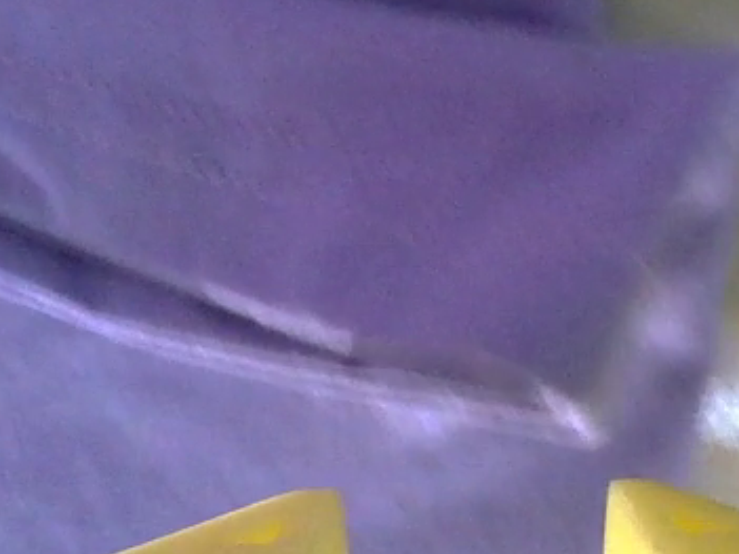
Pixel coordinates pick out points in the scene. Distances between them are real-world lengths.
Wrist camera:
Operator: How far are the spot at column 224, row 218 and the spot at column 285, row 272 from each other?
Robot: 1.0 cm
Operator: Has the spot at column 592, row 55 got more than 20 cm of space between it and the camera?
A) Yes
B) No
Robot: B
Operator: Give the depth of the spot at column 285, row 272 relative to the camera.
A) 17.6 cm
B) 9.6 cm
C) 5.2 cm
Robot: B
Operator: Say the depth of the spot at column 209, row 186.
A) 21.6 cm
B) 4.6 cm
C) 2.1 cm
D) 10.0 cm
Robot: D
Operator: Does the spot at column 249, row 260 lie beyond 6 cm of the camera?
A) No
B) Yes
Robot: B
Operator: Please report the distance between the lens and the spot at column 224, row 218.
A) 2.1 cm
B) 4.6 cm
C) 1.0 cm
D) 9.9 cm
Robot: D
